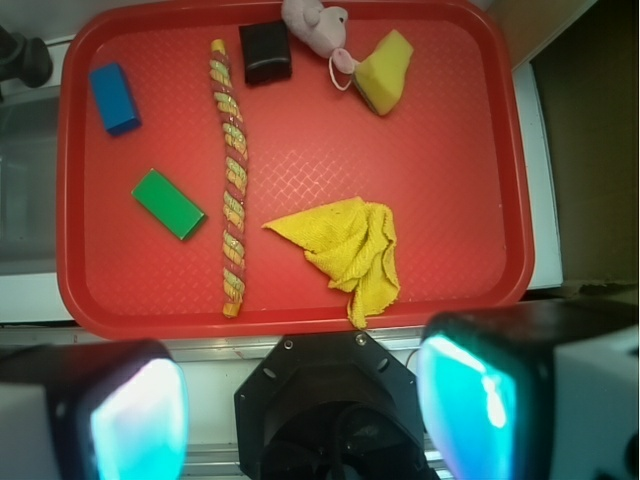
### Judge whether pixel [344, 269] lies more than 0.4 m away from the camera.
No

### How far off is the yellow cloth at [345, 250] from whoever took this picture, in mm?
290 mm

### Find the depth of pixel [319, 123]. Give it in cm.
31.3 cm

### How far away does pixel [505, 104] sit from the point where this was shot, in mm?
303 mm

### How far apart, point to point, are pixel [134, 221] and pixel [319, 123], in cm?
19.9 cm

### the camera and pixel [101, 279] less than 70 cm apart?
Yes

